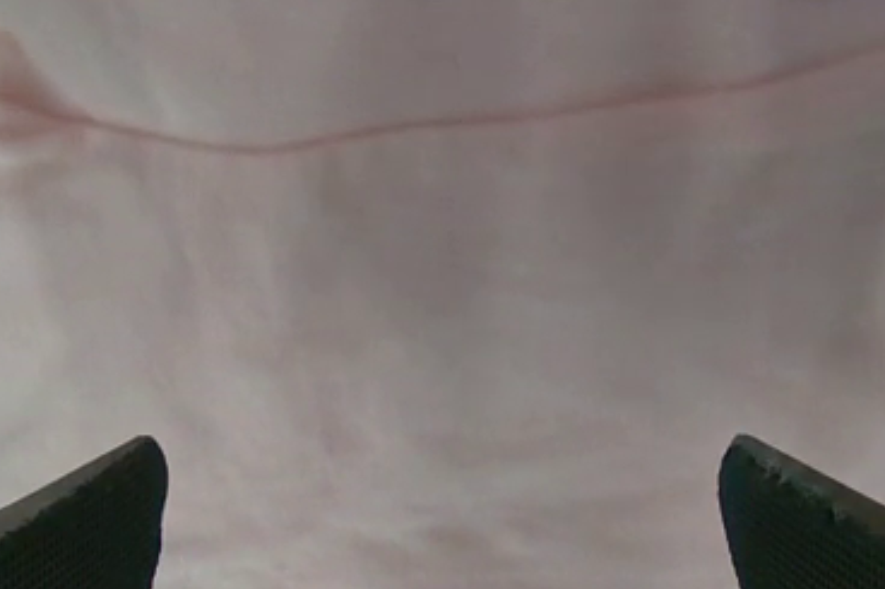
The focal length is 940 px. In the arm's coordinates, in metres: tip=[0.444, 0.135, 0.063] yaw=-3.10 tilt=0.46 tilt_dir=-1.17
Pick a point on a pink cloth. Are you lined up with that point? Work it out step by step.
Pink cloth: at (443, 145)
Where the gripper would land: (475, 368)
Offset right in the picture: about -0.005 m
Offset up in the picture: about 0.043 m
Picture right, in the arm's axes = (cos(yaw), sin(yaw)) = (cos(-3.10), sin(-3.10)) = (-0.999, -0.042)
Picture up, in the arm's axes = (-sin(yaw), cos(yaw)) = (0.042, -0.999)
Move = offset right * picture right + offset up * picture up = -0.005 * (-0.999, -0.042) + 0.043 * (0.042, -0.999) = (0.007, -0.043) m
Target = tip + move = (0.444, 0.135) + (0.007, -0.043) = (0.451, 0.092) m
Distance to move = sqrt(0.007^2 + (-0.043)^2) = 0.044 m
Lined up (within 0.02 m)? 0.044 >= 0.02, so no
